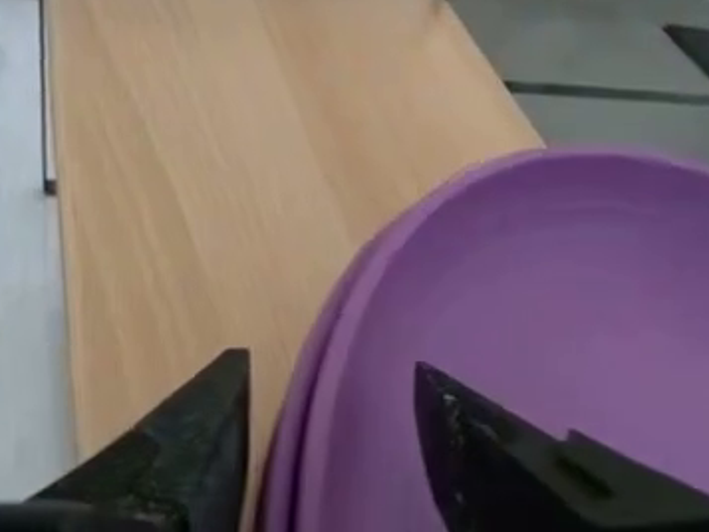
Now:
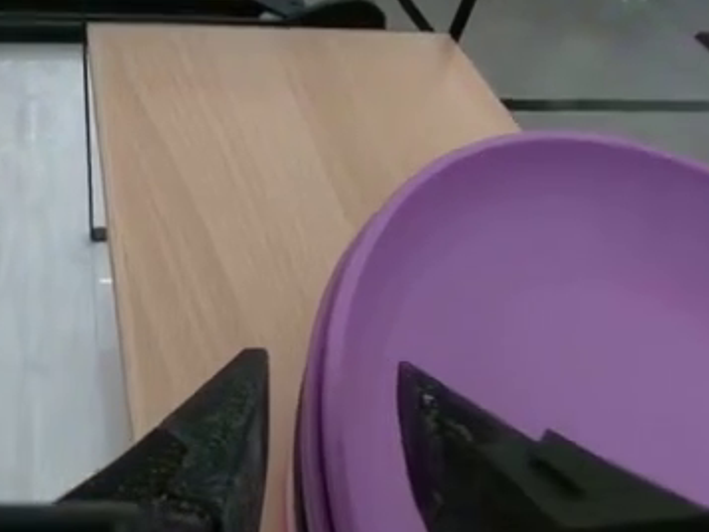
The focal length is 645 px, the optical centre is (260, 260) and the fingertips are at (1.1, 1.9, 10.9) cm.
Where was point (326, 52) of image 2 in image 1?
[310, 1]
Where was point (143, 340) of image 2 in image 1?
[96, 314]
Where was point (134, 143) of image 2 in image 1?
[92, 85]
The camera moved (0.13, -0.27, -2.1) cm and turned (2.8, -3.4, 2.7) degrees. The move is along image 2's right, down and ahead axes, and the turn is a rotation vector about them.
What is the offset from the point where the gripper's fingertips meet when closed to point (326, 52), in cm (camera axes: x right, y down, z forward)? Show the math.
In image 1: (310, 1)
Lens distortion: small, but the parallax is too slight for a reliable depth
Estimated depth ~ 31.7 cm
Right of the camera = (x - centre x) * depth / focal length = (326 - 260) * 31.7 / 645 = 3.2 cm
Down from the camera = (y - centre y) * depth / focal length = (52 - 260) * 31.7 / 645 = -10.2 cm
From the fingertips = (right, down, depth) - fingertips = (3.2, -10.2, 31.7) - (1.1, 1.9, 10.9) = (2.1, -12.1, 20.8) cm
Between the fingers? no
